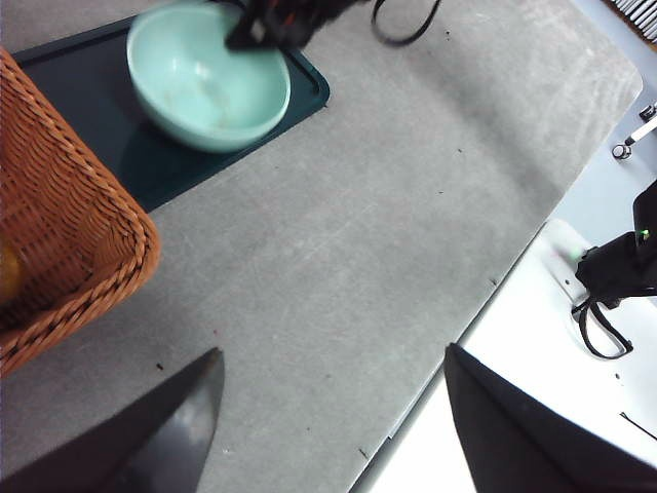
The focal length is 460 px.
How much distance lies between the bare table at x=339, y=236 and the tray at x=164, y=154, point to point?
6.4 inches

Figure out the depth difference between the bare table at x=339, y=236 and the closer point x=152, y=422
13.2 inches

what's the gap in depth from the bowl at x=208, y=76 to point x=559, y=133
8.9 inches

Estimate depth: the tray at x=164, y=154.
15.1 inches

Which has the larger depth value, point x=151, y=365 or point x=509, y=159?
Point x=509, y=159

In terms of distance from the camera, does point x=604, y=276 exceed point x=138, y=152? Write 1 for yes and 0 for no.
1

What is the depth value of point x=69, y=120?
14.3 inches

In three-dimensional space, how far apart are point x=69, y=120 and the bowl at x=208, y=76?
4.7 inches

